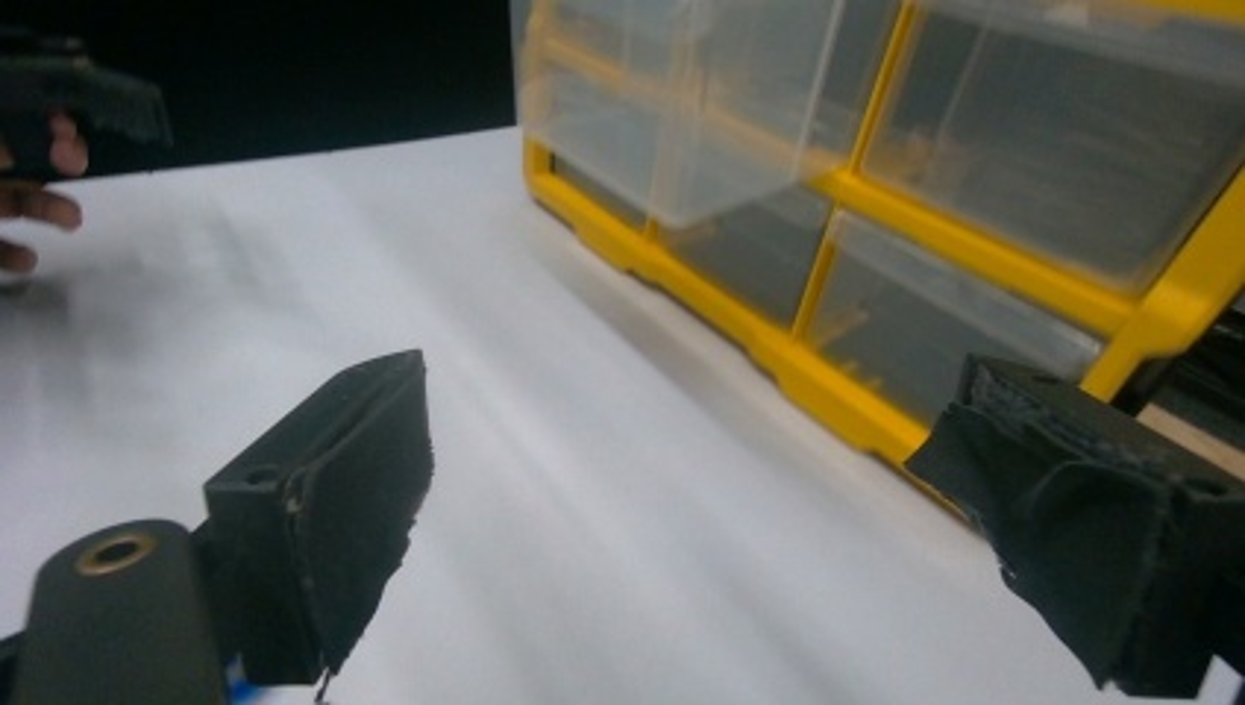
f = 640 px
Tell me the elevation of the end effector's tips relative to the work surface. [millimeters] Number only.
148

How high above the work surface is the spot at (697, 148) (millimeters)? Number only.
140

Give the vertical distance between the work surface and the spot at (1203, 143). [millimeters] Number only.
171

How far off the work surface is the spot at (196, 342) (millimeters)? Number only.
0

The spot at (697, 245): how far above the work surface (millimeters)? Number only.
41

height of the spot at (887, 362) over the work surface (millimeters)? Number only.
45

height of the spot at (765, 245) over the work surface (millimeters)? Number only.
65

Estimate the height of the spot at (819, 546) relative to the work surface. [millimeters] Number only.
0

